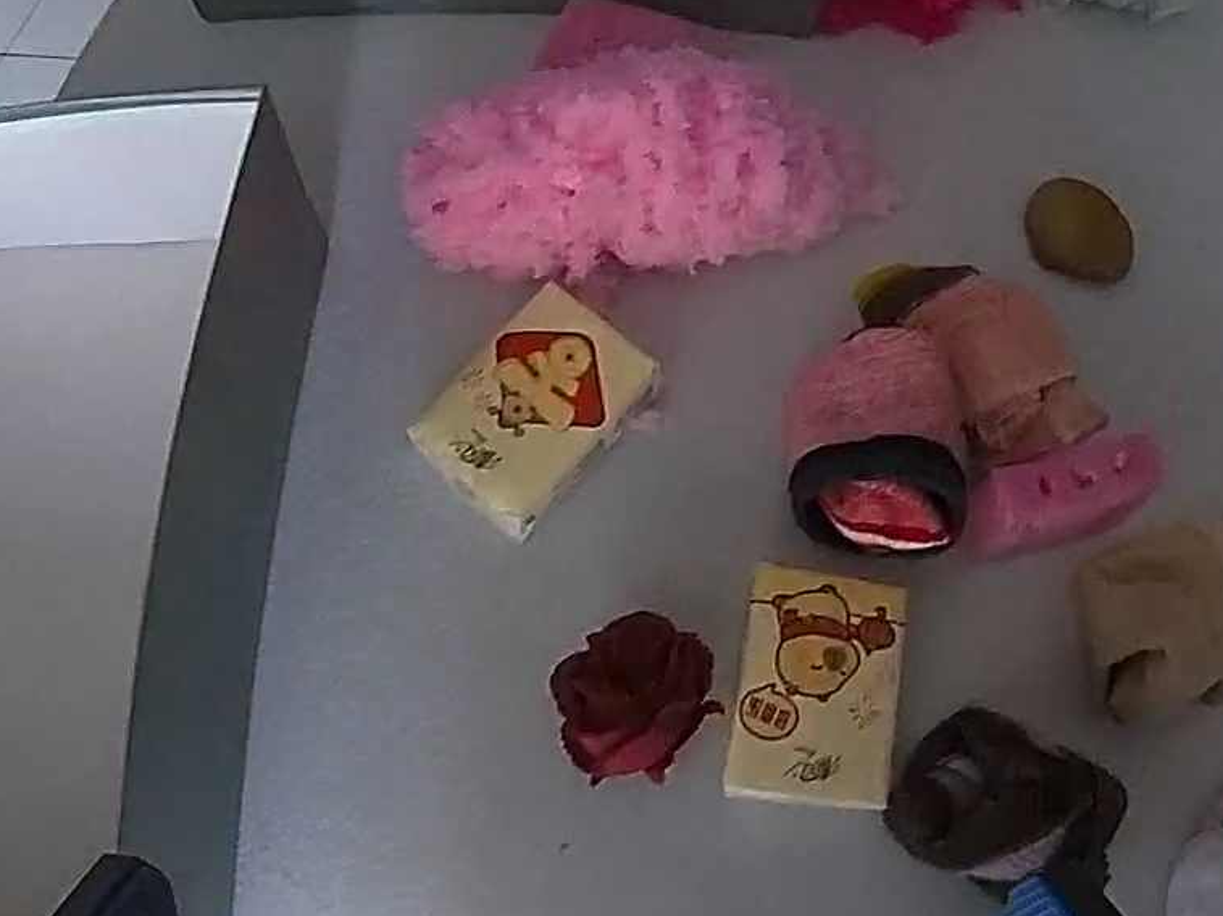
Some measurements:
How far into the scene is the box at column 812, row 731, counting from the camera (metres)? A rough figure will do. ~0.33 m
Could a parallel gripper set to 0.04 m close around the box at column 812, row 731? no
